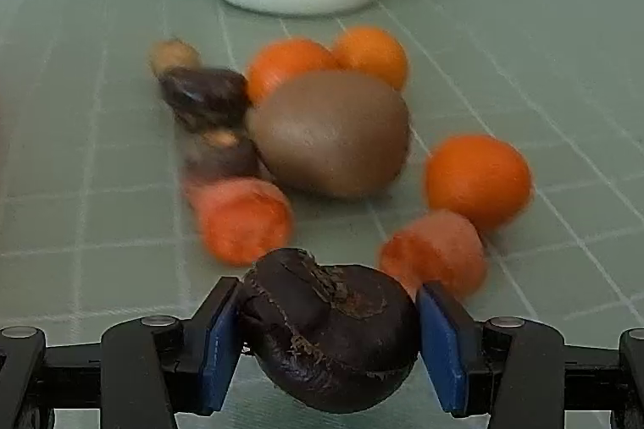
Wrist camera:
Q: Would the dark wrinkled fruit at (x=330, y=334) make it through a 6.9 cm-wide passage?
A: yes
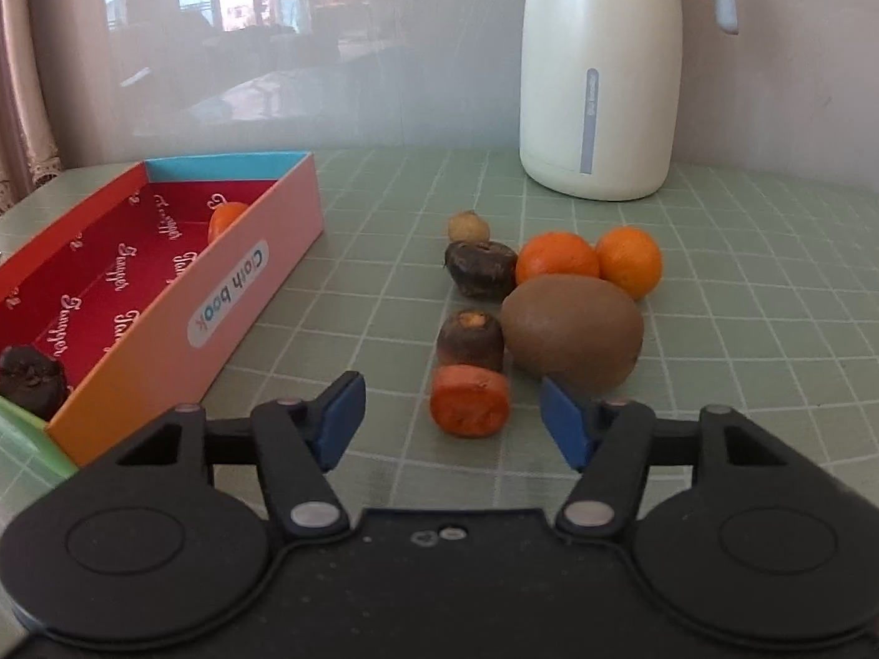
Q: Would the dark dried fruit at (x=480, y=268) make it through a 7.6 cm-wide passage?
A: yes
